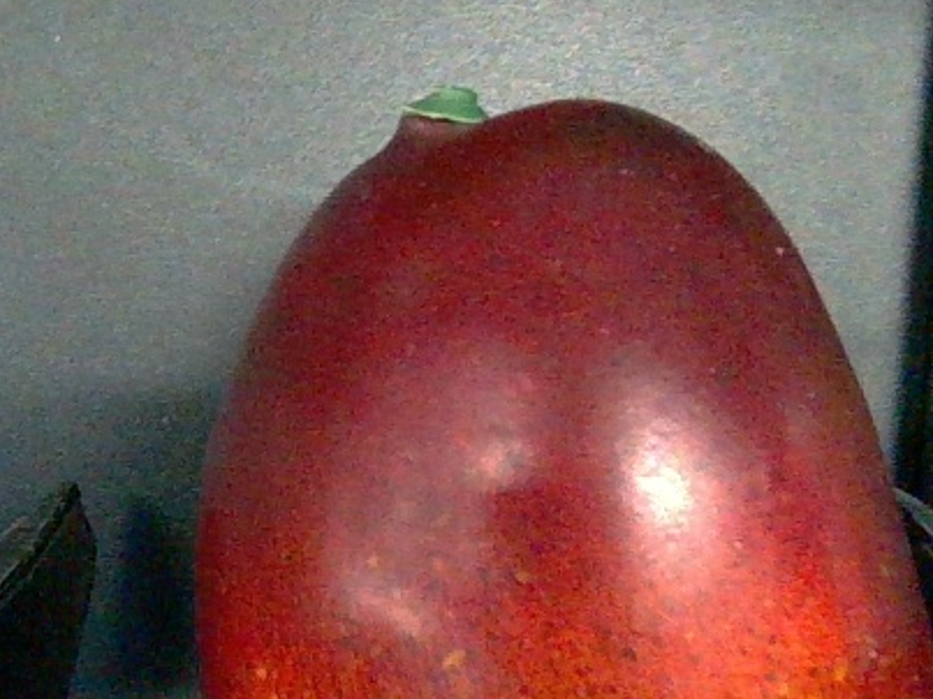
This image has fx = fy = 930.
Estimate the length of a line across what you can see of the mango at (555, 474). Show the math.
Actual size ~ 5.6 cm
Opposite edges: (204, 474), (887, 474)
Apparent size = 887 - 204 = 683 px
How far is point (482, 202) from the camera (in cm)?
7.3
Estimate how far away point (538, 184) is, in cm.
7.3
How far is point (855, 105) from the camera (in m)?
0.123
